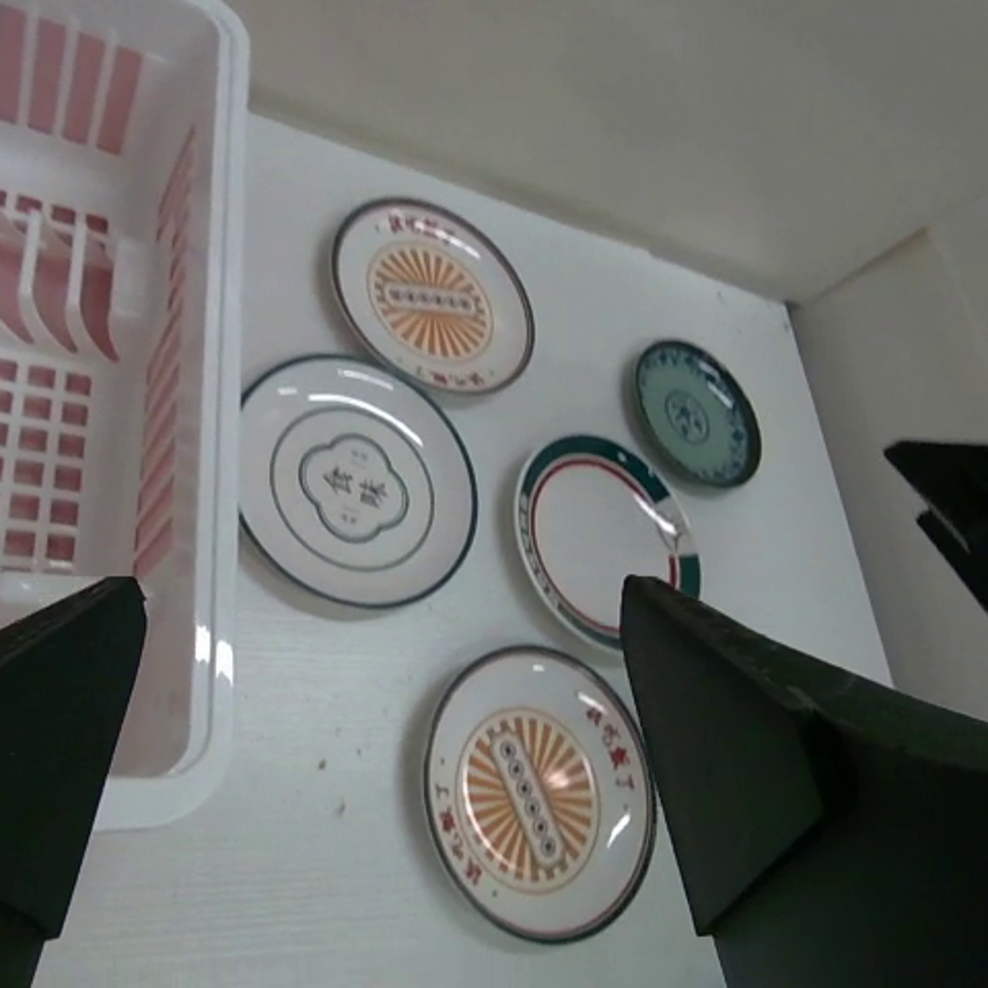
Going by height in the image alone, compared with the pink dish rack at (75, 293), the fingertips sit lower.
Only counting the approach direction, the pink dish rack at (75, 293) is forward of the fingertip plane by 11.1 inches.
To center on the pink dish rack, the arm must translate left.
